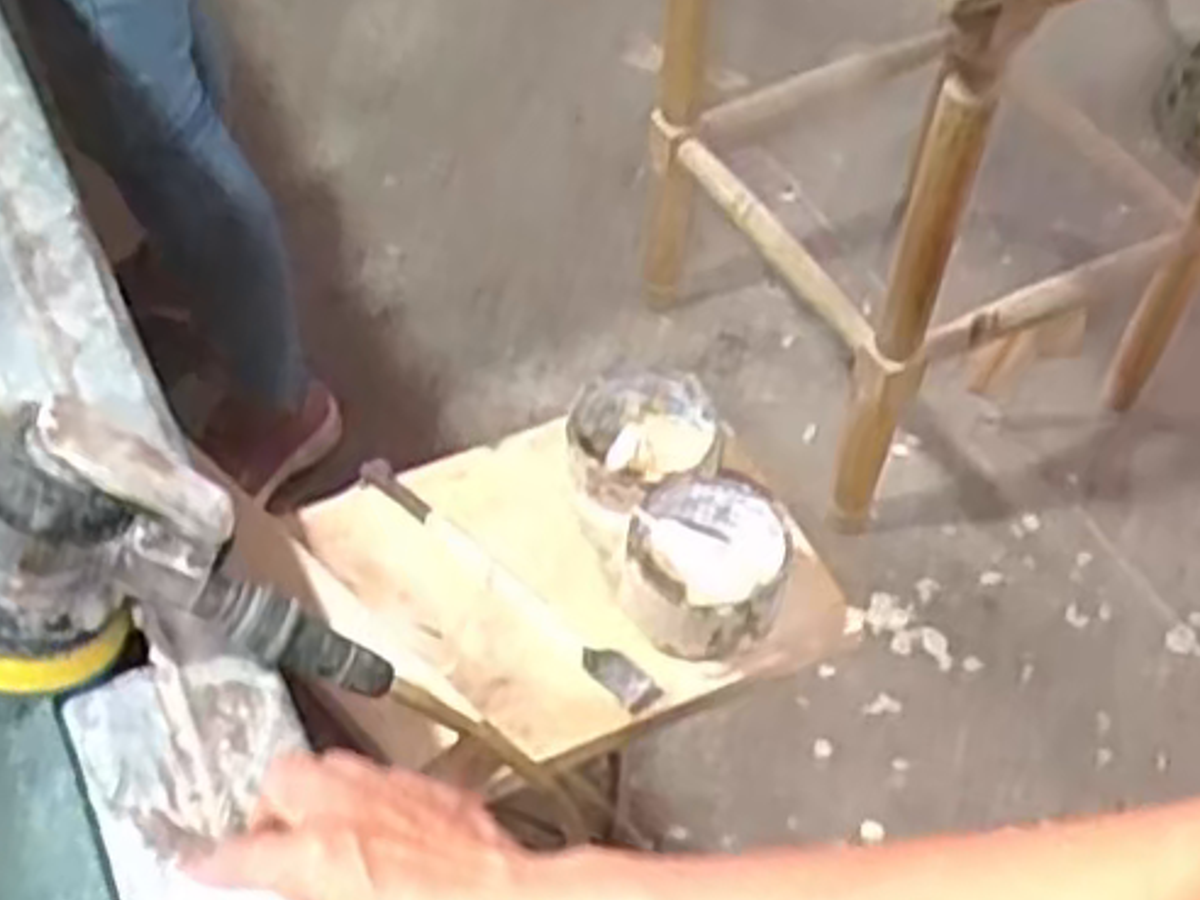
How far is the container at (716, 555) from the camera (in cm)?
76.1
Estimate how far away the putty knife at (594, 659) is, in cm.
77.9
